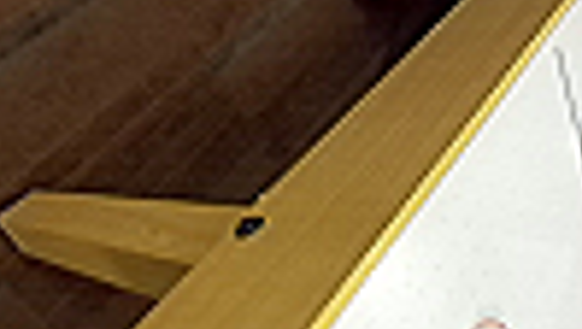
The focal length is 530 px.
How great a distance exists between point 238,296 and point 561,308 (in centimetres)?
38.4

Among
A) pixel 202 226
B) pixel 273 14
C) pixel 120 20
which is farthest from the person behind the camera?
pixel 273 14

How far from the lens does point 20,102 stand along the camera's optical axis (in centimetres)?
93.8

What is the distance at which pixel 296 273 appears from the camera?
1.087 feet

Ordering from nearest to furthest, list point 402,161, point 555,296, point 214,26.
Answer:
point 402,161 < point 555,296 < point 214,26

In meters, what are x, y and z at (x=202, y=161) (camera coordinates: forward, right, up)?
(1.185, -0.197, 0.006)

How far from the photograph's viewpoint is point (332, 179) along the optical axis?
420 millimetres

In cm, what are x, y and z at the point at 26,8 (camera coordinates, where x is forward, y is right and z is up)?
(95.6, -46.9, 27.5)

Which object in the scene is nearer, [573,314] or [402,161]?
[402,161]

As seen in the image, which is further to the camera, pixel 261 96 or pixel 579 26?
pixel 261 96

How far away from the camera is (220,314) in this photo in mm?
330

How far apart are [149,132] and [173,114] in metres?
0.07

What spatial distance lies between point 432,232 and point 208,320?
0.18m

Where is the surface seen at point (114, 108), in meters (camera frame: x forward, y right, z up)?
(1.056, -0.349, 0.109)

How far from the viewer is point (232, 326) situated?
31.4cm

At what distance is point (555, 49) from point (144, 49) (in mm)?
802

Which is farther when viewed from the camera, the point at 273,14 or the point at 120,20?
the point at 273,14

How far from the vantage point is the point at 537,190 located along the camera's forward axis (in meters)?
0.52

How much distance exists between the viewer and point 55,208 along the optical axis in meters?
0.74

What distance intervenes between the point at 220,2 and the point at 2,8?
46.9cm

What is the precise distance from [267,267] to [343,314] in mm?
60

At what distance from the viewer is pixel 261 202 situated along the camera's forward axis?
1.440 ft

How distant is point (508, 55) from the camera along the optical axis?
46.4cm
